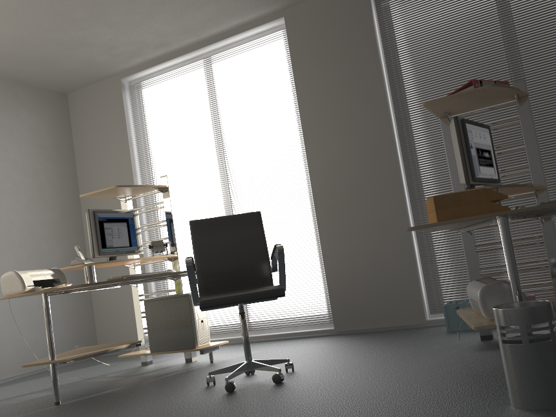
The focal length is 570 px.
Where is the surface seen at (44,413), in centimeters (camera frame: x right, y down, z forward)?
(-140, 123, 337)

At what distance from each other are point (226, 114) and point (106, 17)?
142 centimetres

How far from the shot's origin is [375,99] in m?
4.90

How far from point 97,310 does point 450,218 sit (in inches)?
188

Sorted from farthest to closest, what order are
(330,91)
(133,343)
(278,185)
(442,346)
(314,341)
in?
(278,185), (330,91), (314,341), (133,343), (442,346)

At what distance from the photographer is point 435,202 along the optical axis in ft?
8.23

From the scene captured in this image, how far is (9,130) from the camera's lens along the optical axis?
18.8 ft

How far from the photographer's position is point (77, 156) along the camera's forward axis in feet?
21.2

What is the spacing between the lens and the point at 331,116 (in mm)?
5077

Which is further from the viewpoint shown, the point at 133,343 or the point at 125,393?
the point at 133,343

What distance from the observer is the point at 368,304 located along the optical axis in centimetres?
488

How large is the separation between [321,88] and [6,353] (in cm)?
378

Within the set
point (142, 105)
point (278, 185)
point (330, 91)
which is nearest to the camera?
point (330, 91)

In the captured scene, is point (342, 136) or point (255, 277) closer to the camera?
point (255, 277)

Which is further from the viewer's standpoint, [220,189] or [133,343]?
[220,189]

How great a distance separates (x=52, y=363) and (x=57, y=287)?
51cm

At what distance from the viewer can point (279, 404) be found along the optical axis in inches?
108

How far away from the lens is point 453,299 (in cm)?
464

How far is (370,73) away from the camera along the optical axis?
493 centimetres

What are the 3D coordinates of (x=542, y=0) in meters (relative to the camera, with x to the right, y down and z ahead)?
(2.00, -1.57, 4.42)

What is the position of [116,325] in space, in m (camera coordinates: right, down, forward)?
(-1.75, 1.26, 6.13)

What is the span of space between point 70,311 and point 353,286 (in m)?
3.06

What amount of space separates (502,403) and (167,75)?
4903 mm
